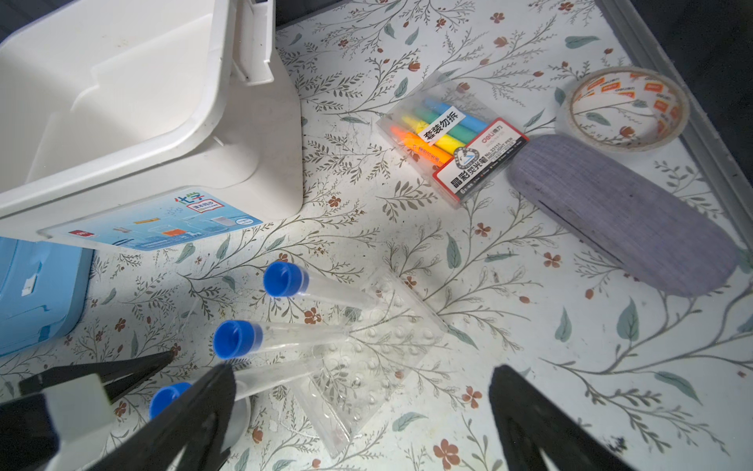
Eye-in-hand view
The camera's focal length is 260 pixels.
Input: To approach the tape roll, should a gripper at the image's centre head left or right in the picture?
Output: Right.
Input: If horizontal pixel positions are counted from the image's left edge, is the tape roll's value larger or smaller than the gripper's?
Output: Larger.
Input: Which half of the frame is the better place to drop a tool that must not touch the grey case at (641, 228), right or left?
Output: Left.
Input: If the grey case at (641, 228) had to be moved to sit on the centre marker, should it go left or right?
Output: Left.
